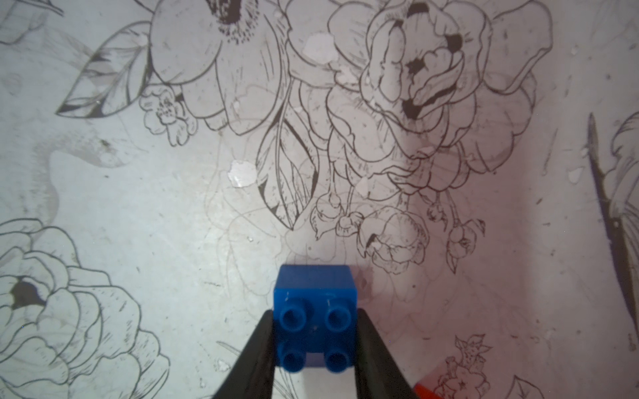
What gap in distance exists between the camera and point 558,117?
0.09 m

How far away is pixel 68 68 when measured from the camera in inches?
3.52

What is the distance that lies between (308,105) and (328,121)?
0.01 meters

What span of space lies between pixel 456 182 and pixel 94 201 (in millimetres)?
157

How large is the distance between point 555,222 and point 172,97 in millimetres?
173

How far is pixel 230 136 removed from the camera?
0.307ft

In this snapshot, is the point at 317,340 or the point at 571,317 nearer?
the point at 317,340

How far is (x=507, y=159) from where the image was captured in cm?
9.6

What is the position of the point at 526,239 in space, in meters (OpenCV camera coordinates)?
(0.096, 0.019, 0.101)

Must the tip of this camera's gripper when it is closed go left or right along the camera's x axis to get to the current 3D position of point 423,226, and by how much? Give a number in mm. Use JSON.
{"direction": "right", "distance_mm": 48}

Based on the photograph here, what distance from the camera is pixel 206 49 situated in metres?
0.09

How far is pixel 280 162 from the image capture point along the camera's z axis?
3.75 inches

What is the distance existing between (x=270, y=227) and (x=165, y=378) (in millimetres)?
89

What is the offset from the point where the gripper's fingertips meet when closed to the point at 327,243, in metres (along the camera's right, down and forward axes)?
(0.005, -0.031, 0.005)

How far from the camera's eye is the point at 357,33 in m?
0.09

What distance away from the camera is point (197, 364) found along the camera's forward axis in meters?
0.11

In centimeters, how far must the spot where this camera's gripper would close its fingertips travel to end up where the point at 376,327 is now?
3.2

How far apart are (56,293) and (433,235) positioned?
0.17 m

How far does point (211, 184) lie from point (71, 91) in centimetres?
6.5

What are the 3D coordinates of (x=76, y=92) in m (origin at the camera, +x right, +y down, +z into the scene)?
(-0.097, -0.039, 0.091)

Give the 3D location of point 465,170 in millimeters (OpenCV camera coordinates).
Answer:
(65, -10, 96)

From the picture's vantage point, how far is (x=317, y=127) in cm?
9.3

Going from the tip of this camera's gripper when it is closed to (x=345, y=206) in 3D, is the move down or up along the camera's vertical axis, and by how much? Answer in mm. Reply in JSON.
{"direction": "up", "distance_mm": 46}
